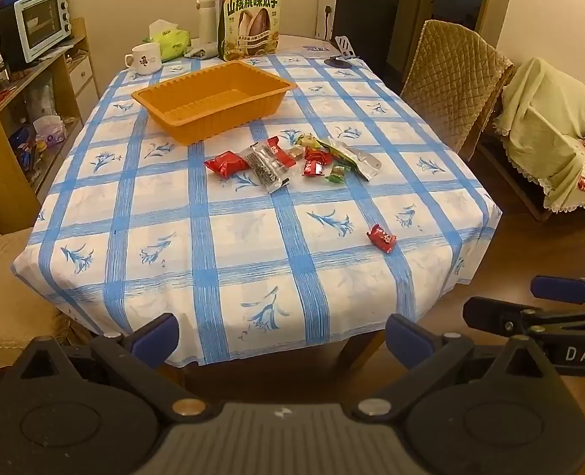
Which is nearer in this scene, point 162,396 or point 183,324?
point 162,396

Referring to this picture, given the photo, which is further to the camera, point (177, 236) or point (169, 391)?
point (177, 236)

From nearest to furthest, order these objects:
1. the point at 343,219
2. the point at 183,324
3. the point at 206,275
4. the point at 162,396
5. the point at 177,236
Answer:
the point at 162,396 < the point at 183,324 < the point at 206,275 < the point at 177,236 < the point at 343,219

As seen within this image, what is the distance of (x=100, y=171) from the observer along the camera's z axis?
469mm

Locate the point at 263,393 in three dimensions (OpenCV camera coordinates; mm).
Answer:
(-89, 501, 931)

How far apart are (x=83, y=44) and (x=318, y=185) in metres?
1.58

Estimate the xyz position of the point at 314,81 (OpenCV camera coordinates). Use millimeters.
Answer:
(60, -406, 757)

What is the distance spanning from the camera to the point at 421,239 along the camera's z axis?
42.6 centimetres

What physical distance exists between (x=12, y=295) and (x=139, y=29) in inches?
53.63

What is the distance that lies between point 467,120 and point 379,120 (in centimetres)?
55.1

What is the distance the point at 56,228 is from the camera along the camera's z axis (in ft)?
1.25

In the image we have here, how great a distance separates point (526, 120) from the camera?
1.55 meters

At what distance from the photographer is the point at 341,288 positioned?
0.36 m

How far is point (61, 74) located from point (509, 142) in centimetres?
262.3

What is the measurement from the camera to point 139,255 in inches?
14.43

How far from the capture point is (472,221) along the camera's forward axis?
46.5cm

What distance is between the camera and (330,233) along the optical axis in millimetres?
417

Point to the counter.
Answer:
(248, 234)
